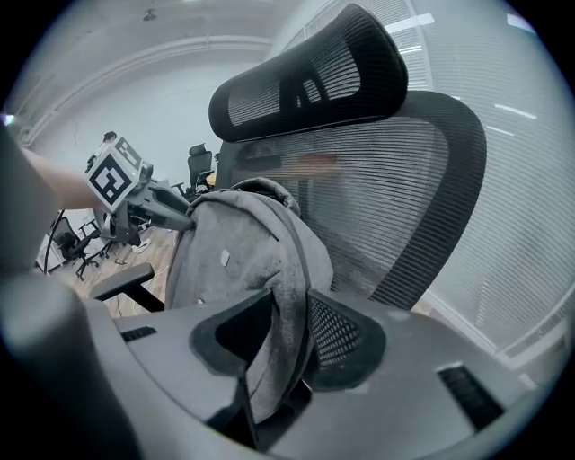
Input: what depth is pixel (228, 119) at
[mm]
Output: About 233mm from the camera.
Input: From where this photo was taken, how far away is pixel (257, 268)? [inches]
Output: About 5.4in from the camera.
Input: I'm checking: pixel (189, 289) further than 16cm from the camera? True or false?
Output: true
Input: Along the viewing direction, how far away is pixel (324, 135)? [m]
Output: The camera is 0.164m from pixel (324, 135).
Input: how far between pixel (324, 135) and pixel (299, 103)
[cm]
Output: About 5.8cm.
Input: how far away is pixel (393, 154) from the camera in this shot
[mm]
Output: Roughly 117mm from the viewpoint.
